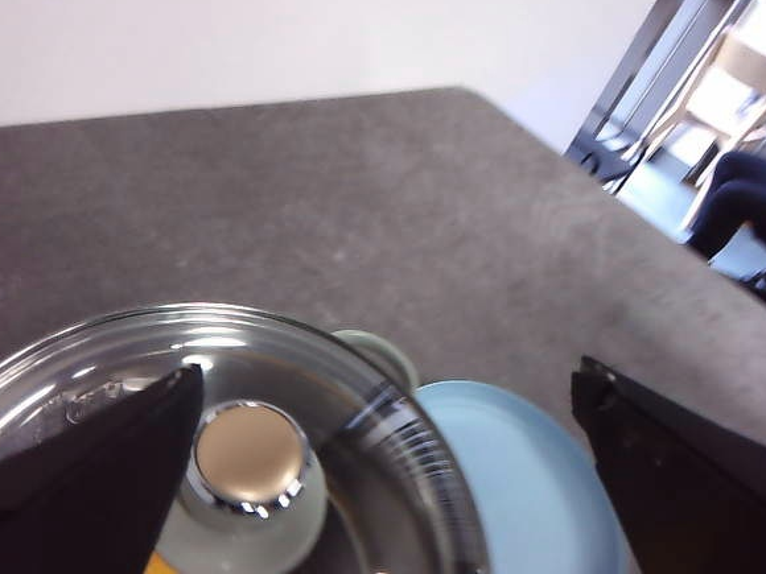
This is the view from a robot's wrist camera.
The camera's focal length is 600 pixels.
To align with the gripper, the lid at pixel (299,403) must be shifted in the image frame to the right.
In camera directions, the plate at pixel (548,520) must be moved to the lid at pixel (299,403) by 17.1cm left, 12.1cm up and 13.2cm back.
